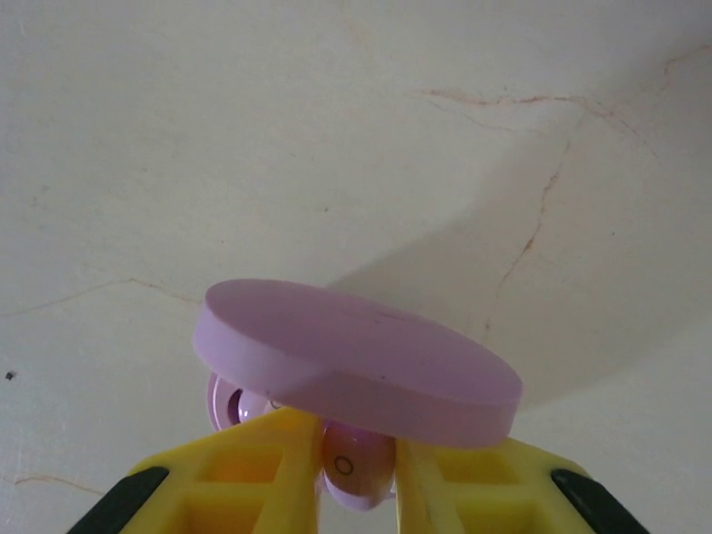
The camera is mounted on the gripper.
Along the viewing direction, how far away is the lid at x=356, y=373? 5.9cm
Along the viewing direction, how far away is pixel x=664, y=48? 9.9cm
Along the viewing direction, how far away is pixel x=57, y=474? 12.7cm
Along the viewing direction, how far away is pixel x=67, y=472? 12.7cm
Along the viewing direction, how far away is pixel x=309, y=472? 6.9cm
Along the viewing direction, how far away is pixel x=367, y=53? 10.1cm
